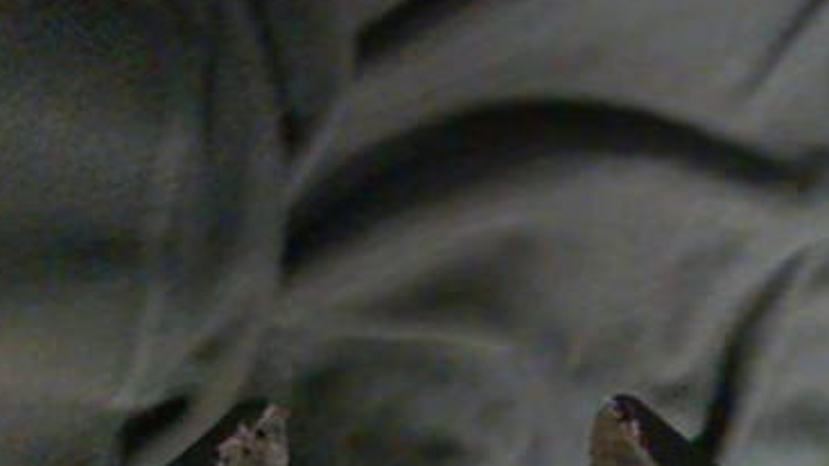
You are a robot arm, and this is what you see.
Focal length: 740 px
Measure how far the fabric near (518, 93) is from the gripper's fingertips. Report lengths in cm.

Roughly 12.5 cm.

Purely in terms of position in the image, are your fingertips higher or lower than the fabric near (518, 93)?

Lower.

